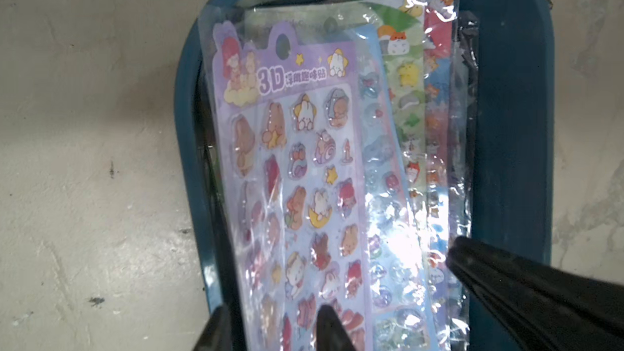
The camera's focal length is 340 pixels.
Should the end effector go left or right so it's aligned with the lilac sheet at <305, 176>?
Right, that's it.
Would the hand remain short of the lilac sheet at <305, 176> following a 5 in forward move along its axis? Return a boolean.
False
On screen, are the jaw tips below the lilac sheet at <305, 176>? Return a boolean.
True.
